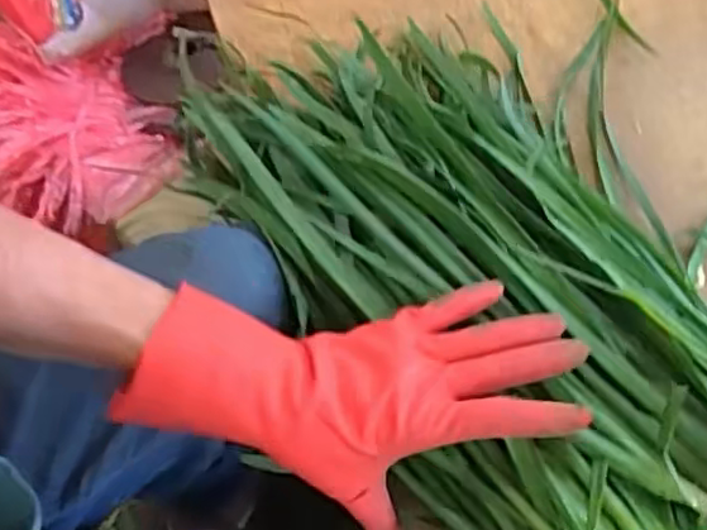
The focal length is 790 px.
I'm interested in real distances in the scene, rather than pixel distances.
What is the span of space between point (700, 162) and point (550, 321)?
24.0 cm

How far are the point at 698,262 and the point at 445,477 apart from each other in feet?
0.787

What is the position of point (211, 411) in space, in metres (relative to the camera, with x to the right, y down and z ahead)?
(-0.064, 0.067, 0.364)

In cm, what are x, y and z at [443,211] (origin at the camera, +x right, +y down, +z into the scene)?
(5.2, -3.0, 45.8)

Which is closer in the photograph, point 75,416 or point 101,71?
point 75,416

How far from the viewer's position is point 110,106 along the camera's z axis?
29.12 inches

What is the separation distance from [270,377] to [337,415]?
3.6 centimetres

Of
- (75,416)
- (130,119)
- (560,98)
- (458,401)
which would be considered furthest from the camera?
(130,119)

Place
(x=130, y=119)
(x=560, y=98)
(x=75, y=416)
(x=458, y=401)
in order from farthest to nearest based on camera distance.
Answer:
(x=130, y=119) > (x=560, y=98) > (x=75, y=416) > (x=458, y=401)

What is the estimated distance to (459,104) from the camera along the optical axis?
0.554 m

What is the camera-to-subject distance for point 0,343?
0.372 meters

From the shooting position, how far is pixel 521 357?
0.386m

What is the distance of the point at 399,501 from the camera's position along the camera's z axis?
428 mm

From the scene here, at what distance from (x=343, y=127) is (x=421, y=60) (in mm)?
105

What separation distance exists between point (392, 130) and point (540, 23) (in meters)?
0.195

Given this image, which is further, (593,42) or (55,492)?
(593,42)

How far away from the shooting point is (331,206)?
47.8 centimetres

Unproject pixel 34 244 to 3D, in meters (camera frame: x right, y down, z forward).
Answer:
(-0.139, -0.008, 0.367)

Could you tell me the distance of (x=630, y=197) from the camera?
0.531m

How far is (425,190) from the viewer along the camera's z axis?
1.516ft

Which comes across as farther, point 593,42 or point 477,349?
point 593,42

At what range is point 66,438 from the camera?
1.439 ft

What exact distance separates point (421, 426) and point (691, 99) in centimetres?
37.1
